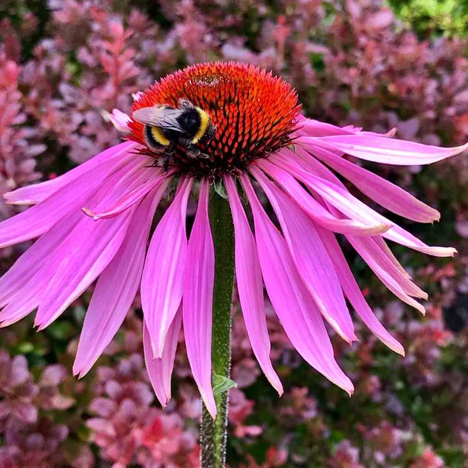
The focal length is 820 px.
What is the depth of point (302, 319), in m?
0.152
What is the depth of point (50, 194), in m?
0.179
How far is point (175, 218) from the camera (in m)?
0.164
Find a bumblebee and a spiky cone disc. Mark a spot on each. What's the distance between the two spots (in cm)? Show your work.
Bumblebee: at (175, 128), depth: about 16.4 cm
Spiky cone disc: at (231, 113), depth: about 17.9 cm
Gap across the image: about 1.3 cm
Depth gap = 17.9 - 16.4 = 1.5 cm
Straight-line distance = sqrt(gap across the image^2 + depth gap^2) = sqrt(1.3^2 + 1.5^2) = 2.0 cm
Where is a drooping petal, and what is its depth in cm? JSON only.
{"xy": [201, 301], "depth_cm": 15.4}
